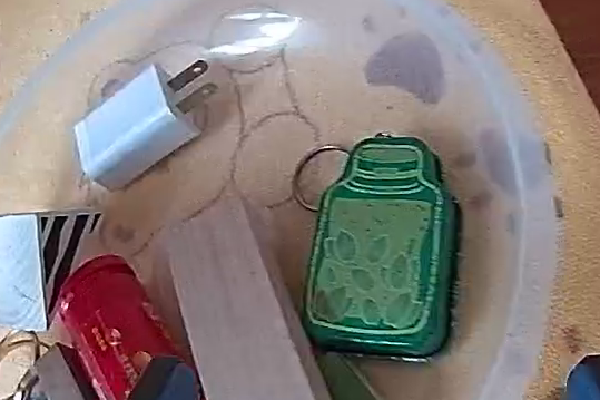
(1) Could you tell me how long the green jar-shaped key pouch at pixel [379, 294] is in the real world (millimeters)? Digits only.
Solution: 65
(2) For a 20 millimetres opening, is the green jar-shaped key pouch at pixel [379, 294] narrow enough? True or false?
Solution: False
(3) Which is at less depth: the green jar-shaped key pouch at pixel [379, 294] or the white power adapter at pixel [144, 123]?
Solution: green jar-shaped key pouch
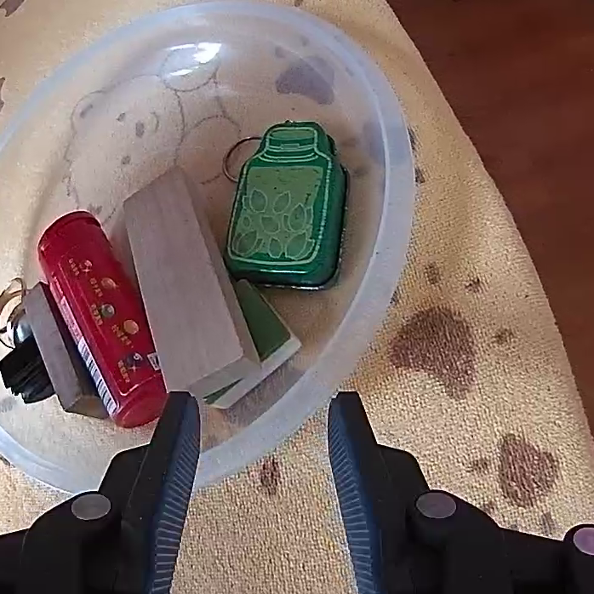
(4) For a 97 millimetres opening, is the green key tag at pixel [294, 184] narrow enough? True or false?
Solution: True
